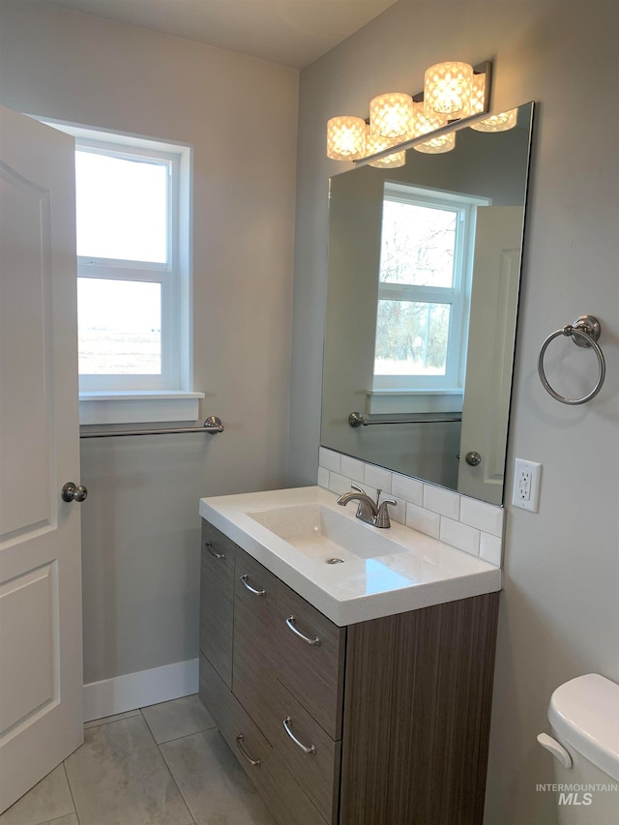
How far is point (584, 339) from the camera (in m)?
1.309
